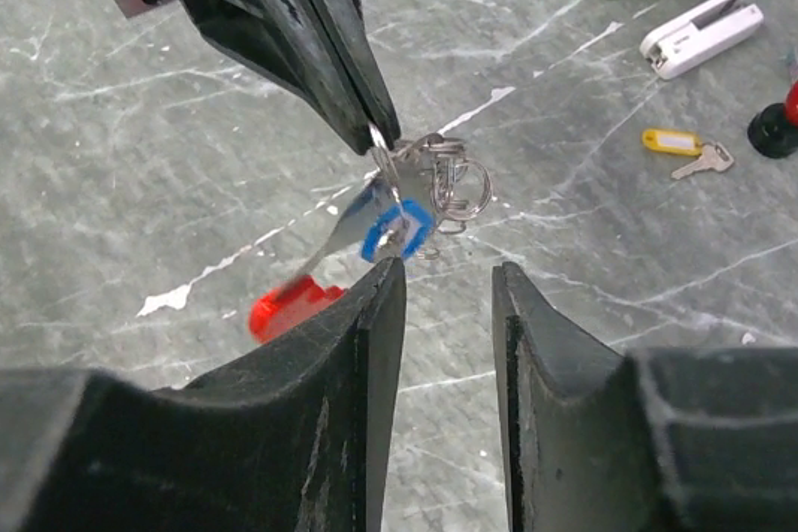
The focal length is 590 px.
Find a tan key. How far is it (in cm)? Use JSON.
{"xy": [718, 159], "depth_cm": 46.5}
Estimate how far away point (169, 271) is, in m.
0.420
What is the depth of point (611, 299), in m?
0.425
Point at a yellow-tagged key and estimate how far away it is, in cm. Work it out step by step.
Pixel: (658, 139)
Edge pixels: (642, 139), (702, 145)
Size in the image = sqrt((702 - 642)^2 + (145 - 139)^2) = 60 px
True size ≈ 4.7 cm
Distance from the camera = focal length * true size / size in the image = 590 * 4.7 / 60 = 46.2 cm
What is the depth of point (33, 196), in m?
0.436
